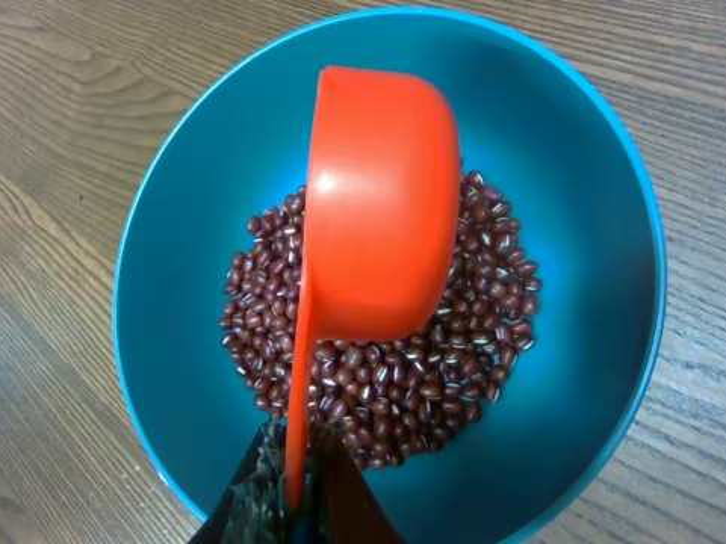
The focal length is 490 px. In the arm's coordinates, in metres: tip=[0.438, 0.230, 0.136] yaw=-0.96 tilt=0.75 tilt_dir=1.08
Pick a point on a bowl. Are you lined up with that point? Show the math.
Bowl: pixel (480, 491)
Going straight down, the gripper lands at: (407, 420)
Offset right in the image ≈ 0.025 m
Offset up in the image ≈ -0.019 m
Image right, in the arm's axes = (cos(yaw), sin(yaw)) = (cos(-0.96), sin(-0.96)) = (0.574, -0.819)
Image up, in the arm's axes = (-sin(yaw), cos(yaw)) = (0.819, 0.574)
Move = offset right × image right + offset up × image up = 0.025 × (0.574, -0.819) + (-0.019) × (0.819, 0.574) = (-0.001, -0.031) m
Target = tip + move = (0.438, 0.230) + (-0.001, -0.031) = (0.437, 0.199) m
Distance to move = √((-0.001)² + (-0.031)²) = 0.031 m
Lined up (within 0.02 m)? 0.031 ≥ 0.02, so no
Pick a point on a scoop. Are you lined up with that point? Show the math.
Scoop: pixel (384, 159)
Going straight down, the gripper lands at: (407, 420)
Offset right in the image ≈ 0.019 m (measured parallel to the ground, though from here the point appears left of the landing spot)
Offset up in the image ≈ 0.053 m
Image right, in the arm's axes = (cos(yaw), sin(yaw)) = (cos(-0.96), sin(-0.96)) = (0.574, -0.819)
Image up, in the arm's axes = (-sin(yaw), cos(yaw)) = (0.819, 0.574)
Move = offset right × image right + offset up × image up = 0.019 × (0.574, -0.819) + 0.053 × (0.819, 0.574) = (0.054, 0.015) m
Target = tip + move = (0.438, 0.230) + (0.054, 0.015) = (0.492, 0.245) m
Distance to move = √(0.054² + 0.015²) = 0.056 m
Lined up (within 0.02 m)? 0.056 ≥ 0.02, so no
